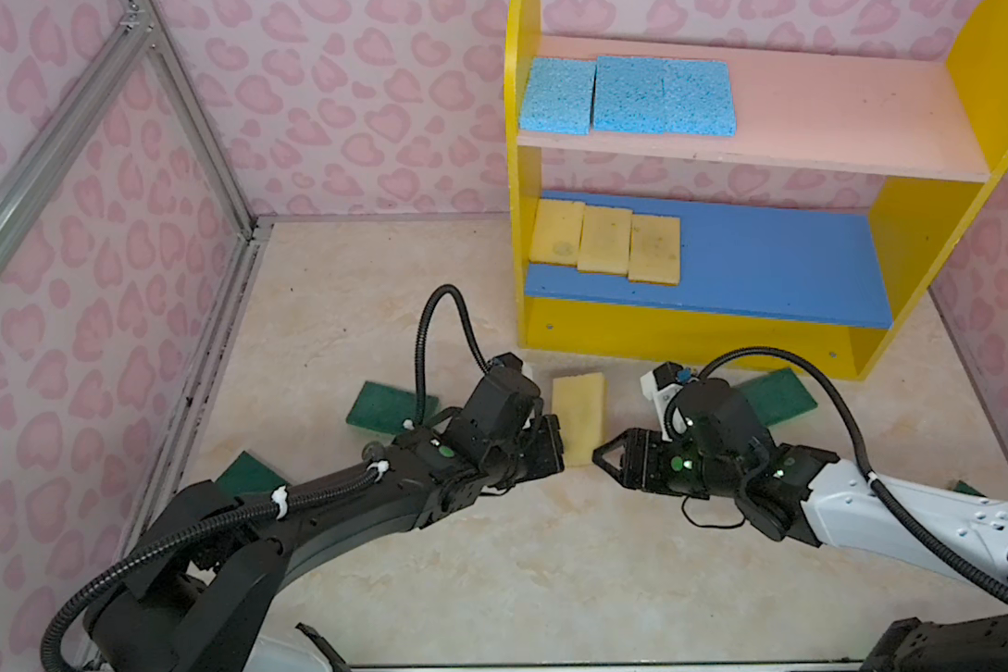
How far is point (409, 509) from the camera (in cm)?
58.8
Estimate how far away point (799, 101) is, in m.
0.766
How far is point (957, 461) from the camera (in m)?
0.936
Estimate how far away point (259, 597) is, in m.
0.437
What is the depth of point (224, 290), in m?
1.195
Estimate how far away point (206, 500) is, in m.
0.466
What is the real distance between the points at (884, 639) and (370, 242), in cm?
92.2
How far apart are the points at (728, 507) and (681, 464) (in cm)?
21.2
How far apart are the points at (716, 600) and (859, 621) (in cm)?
16.8
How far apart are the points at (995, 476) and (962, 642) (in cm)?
44.8
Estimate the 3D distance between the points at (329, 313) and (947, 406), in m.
0.942
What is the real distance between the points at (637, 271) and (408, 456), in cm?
45.3
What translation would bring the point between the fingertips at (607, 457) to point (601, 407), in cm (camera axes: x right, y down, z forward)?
-0.5, -5.5, 3.1
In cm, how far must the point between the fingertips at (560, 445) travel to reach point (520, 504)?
10.3
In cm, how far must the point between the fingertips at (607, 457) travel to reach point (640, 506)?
10.7
